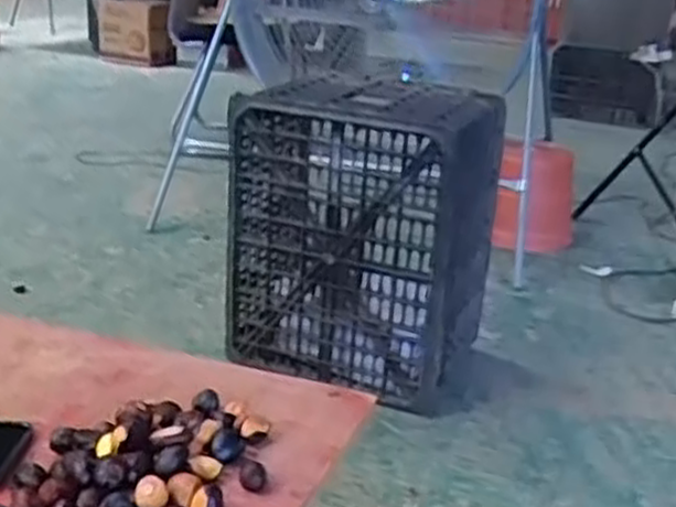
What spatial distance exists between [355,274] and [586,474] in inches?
19.43

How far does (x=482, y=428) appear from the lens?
4.772ft

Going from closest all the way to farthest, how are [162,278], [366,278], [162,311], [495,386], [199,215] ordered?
1. [366,278]
2. [495,386]
3. [162,311]
4. [162,278]
5. [199,215]

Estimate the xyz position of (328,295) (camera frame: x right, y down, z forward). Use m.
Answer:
(-0.017, 0.073, 1.479)

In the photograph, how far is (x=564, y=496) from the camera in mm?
1288

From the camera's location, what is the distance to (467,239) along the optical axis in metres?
1.449

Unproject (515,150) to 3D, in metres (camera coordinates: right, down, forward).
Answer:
(0.499, -0.290, 2.386)

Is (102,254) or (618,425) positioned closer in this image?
(618,425)

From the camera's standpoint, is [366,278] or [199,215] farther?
[199,215]

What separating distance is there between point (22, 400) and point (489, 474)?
84.9 cm

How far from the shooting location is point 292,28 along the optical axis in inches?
98.17

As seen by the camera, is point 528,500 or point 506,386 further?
point 506,386

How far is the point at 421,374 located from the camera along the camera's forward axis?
57.15 inches

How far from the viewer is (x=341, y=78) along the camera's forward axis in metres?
1.598

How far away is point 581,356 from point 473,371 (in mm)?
287

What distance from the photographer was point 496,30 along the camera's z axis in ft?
7.464

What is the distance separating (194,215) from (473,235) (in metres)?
1.156

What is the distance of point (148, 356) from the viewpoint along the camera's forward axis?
2.422 feet

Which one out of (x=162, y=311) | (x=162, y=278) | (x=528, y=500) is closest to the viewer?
(x=528, y=500)

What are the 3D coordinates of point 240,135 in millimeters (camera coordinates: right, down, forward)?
(-162, -198, 1441)

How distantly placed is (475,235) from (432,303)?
0.203m

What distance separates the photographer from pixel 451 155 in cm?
129.8

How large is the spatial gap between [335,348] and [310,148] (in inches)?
14.31
